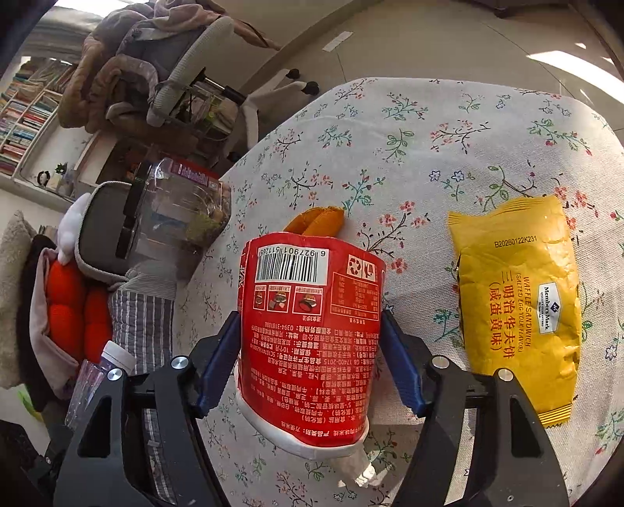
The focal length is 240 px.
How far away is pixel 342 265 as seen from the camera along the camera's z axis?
96 mm

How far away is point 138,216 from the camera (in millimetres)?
295

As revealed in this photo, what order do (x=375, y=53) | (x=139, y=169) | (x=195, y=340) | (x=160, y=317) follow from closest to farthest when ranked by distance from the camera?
(x=139, y=169) → (x=195, y=340) → (x=160, y=317) → (x=375, y=53)

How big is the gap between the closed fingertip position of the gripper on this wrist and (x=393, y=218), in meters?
0.090

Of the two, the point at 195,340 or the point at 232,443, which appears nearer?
the point at 232,443

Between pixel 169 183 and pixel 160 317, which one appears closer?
pixel 169 183

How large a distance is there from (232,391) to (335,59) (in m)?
1.163

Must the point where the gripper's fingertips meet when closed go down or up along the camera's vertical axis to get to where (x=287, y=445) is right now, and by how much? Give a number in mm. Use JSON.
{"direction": "down", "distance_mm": 42}

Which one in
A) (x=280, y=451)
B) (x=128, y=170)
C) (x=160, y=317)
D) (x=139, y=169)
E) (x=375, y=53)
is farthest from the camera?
(x=128, y=170)

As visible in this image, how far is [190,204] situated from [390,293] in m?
0.301

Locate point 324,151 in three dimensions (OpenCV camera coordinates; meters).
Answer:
(0.013, -0.107, 0.233)

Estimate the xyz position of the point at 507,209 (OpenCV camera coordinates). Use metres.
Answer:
(0.107, -0.025, 0.098)

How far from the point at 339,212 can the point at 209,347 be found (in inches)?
5.22

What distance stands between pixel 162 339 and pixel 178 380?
0.456m

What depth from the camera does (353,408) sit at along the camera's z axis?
0.277ft

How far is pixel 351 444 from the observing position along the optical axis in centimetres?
7.8

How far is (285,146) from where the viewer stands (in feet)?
0.935

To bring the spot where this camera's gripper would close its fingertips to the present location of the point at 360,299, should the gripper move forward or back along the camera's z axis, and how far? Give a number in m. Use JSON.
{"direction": "back", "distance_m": 0.032}

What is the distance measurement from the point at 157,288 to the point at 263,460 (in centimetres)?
39.1

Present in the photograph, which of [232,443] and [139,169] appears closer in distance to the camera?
[232,443]

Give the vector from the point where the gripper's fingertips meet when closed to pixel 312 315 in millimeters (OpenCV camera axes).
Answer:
(-1, -14, -40)

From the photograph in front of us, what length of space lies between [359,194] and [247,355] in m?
0.147

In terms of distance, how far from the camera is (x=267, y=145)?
32.4 cm

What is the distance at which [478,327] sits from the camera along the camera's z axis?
0.094 metres

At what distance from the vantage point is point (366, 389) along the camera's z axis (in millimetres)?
92

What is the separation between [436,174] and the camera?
14.8 cm

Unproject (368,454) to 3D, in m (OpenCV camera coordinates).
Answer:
(0.040, 0.139, 0.122)
